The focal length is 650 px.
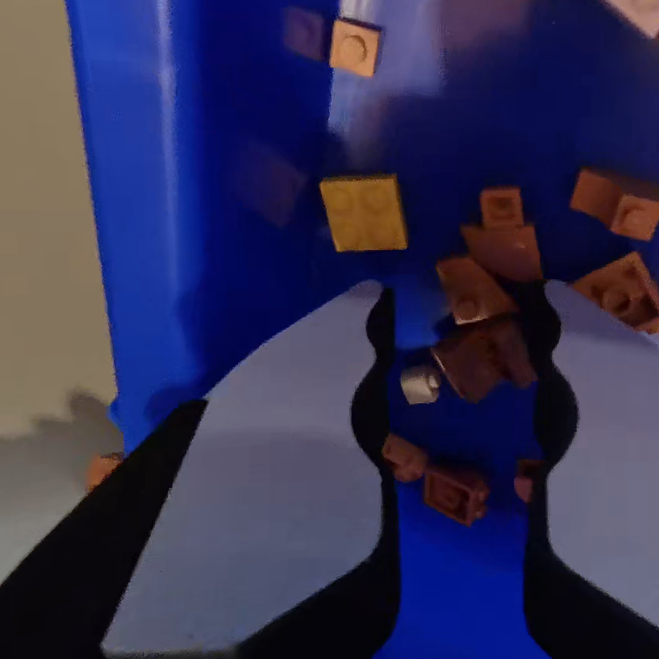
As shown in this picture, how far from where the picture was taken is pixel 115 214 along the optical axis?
3.92 inches

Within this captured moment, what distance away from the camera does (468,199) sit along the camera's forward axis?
130 mm

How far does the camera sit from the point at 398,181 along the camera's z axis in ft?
0.437

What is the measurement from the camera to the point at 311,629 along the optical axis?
0.068 metres

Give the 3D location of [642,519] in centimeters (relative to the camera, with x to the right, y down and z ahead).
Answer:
(3.7, 2.2, 7.0)

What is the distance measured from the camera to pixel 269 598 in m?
0.069

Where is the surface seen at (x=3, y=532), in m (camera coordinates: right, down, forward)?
(-0.115, 0.075, 0.271)

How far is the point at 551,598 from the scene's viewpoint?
6.8cm

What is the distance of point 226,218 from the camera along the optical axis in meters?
0.105

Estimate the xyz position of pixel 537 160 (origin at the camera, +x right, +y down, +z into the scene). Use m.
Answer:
(0.041, -0.033, 0.121)

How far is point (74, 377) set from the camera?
20.7 centimetres

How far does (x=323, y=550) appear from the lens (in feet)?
0.241
